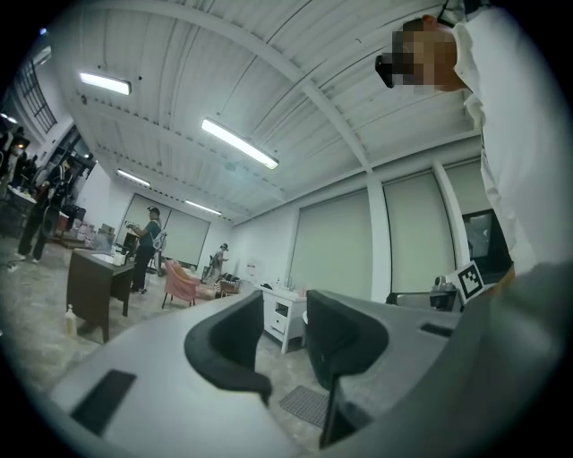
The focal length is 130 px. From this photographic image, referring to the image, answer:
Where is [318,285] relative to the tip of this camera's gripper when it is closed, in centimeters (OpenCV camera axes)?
(56.0, 99.2, 204.8)

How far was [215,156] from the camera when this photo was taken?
2.272 m

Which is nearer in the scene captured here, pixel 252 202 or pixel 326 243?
pixel 326 243

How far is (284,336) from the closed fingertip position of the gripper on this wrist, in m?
2.022

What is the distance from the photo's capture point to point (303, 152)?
2.047 meters

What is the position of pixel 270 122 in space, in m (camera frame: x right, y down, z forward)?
(-0.197, -1.421, 1.612)

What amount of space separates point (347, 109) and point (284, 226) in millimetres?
2572

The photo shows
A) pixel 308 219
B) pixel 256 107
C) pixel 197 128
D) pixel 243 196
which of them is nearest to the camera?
pixel 256 107

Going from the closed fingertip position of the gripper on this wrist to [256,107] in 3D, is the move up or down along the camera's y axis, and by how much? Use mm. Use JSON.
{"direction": "up", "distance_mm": 1569}

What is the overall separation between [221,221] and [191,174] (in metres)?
2.515

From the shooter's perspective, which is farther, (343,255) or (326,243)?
(326,243)

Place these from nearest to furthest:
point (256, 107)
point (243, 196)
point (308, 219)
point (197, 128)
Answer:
point (256, 107)
point (197, 128)
point (308, 219)
point (243, 196)

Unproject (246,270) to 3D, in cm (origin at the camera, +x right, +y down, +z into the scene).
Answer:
(-99.9, 119.3, 333.9)

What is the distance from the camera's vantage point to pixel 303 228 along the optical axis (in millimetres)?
2942

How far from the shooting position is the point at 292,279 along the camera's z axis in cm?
263.0

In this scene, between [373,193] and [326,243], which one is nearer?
[373,193]

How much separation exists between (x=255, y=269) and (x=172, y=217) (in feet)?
11.755

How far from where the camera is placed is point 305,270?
2.474 meters

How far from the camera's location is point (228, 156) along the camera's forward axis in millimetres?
2296

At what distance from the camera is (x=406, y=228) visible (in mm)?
1430

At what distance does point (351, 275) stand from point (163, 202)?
598.3 cm

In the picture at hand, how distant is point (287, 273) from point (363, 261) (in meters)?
1.491

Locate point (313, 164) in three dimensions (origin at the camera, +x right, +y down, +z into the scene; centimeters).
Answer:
(51.1, -108.4, 225.5)

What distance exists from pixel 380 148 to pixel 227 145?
8.108 ft

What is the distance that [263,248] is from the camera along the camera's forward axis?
357.5 centimetres

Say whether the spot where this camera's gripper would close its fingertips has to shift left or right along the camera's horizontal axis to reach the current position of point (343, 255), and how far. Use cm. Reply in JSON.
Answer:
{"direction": "right", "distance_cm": 92.4}

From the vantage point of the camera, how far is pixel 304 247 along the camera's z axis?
8.904 feet
